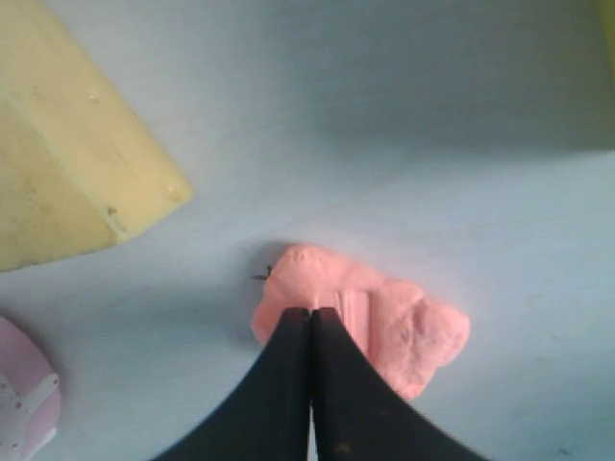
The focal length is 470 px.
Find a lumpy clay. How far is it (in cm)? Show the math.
Position in the image: (404, 326)
Edge pixels: (265, 285), (454, 357)
Apparent size = sqrt((454 - 265)^2 + (357 - 285)^2) = 202 px
Real size: about 5.7 cm
Distance from the camera = focal length * real size / apparent size = 470 * 5.7 / 202 = 13.3 cm
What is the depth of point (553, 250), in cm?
12.8
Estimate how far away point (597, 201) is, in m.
0.121
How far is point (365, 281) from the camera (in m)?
0.132
